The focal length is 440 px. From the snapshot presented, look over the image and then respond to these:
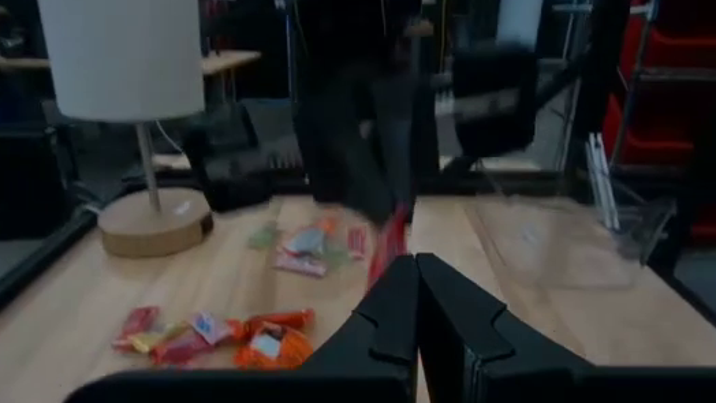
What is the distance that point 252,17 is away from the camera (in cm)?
338.3

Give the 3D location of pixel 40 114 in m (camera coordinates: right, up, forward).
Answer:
(-2.045, 0.563, 2.879)

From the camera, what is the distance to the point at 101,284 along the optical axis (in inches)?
19.52

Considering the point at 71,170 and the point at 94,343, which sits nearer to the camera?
the point at 94,343

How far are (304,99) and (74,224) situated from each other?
522 millimetres

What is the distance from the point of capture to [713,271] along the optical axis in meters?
1.989

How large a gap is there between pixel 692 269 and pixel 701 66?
105.8 cm

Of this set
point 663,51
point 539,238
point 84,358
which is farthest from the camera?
point 663,51

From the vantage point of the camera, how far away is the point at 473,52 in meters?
0.220

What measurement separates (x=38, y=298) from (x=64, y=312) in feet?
0.145

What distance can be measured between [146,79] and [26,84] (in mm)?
3091

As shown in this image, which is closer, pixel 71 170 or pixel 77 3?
pixel 77 3

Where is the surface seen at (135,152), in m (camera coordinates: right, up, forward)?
(-1.459, 0.324, 2.939)

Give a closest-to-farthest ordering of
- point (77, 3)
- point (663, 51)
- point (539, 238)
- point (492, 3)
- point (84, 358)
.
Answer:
point (84, 358)
point (77, 3)
point (539, 238)
point (663, 51)
point (492, 3)

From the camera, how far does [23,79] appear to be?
9.279 feet

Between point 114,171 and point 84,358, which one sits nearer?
point 84,358

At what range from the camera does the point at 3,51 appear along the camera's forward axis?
2.648m

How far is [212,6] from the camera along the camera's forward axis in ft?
10.930

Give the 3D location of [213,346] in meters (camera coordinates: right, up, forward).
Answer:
(-0.131, -0.132, 0.405)

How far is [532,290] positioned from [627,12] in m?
0.420

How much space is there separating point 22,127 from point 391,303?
265.9cm

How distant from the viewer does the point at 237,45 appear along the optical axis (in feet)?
11.320

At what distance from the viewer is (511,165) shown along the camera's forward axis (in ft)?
2.530
